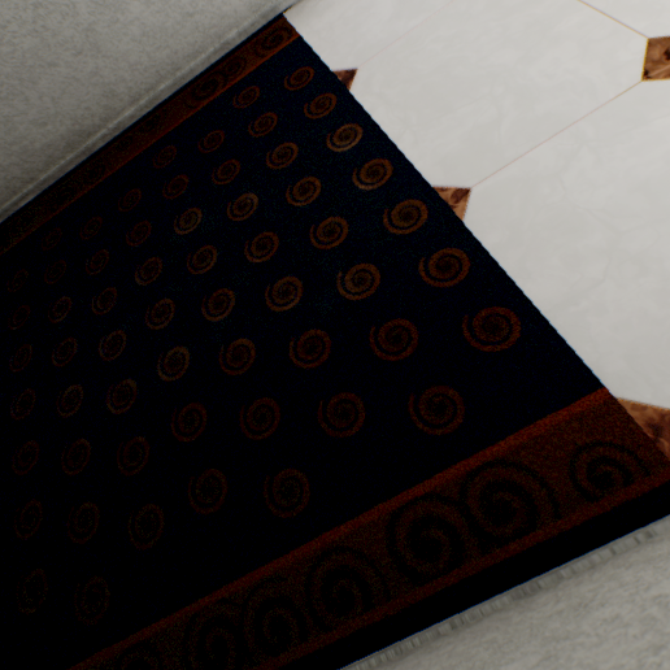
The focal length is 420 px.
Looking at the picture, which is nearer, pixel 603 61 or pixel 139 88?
pixel 603 61

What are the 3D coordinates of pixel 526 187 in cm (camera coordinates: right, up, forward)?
(53, 42, 118)

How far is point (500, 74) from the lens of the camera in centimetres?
134

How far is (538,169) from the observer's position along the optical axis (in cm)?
118

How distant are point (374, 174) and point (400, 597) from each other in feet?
3.88

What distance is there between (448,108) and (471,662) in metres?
1.43

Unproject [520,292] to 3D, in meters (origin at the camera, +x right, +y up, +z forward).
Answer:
(0.47, 0.11, 1.08)

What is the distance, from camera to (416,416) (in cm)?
106

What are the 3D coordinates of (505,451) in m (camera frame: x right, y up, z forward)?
(0.38, -0.26, 0.97)

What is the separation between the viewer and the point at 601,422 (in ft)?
3.06

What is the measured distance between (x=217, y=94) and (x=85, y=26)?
56 centimetres

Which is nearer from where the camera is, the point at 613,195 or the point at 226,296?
the point at 613,195

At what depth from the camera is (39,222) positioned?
76.7 inches

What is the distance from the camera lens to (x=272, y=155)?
1.56 meters

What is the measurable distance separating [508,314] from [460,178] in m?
0.46

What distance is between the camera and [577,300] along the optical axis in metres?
1.04

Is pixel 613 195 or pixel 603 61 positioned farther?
pixel 603 61

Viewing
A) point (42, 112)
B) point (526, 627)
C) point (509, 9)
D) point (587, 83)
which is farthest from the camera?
point (42, 112)

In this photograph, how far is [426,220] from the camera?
4.07 feet

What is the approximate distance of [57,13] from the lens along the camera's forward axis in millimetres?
1524

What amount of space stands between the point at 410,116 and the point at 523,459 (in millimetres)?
1126

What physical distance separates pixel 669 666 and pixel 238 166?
66.3 inches

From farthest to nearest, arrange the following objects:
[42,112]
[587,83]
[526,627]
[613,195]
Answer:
[42,112], [587,83], [613,195], [526,627]
